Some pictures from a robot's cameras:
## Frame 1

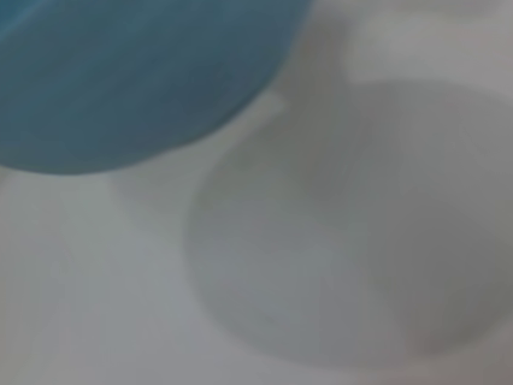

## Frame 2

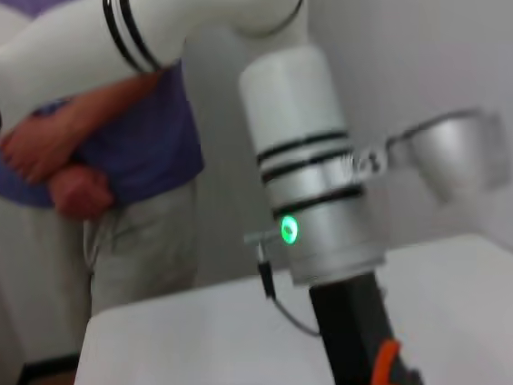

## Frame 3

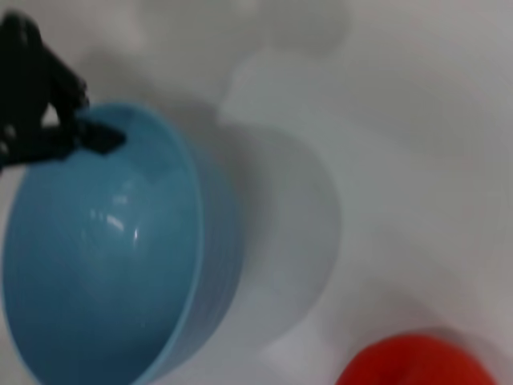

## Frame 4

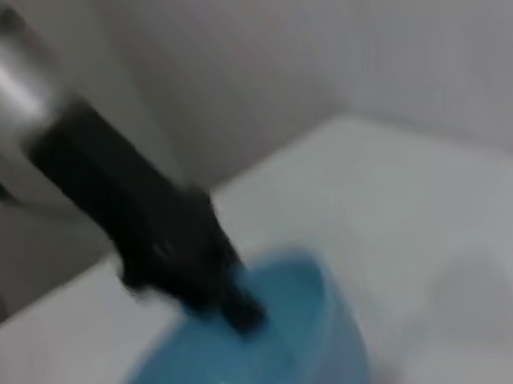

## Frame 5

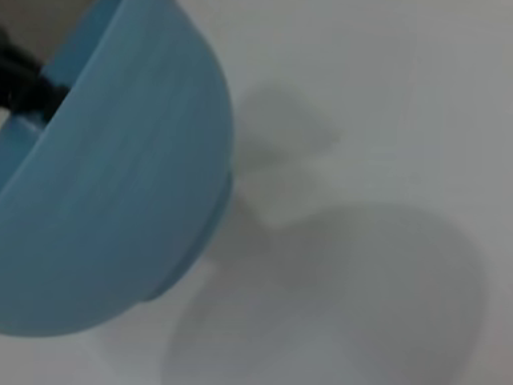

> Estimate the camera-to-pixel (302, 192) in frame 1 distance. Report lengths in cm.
30.7
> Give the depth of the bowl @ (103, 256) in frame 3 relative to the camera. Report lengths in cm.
30.0
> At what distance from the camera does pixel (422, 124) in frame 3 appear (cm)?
27.4
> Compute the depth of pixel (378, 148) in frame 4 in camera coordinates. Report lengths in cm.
74.7
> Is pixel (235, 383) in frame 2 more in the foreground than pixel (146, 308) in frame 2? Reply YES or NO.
YES.
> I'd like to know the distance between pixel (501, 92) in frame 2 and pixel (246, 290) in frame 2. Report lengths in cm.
40.7
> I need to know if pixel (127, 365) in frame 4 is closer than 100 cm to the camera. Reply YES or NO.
YES.
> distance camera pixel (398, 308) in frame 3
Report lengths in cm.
25.0
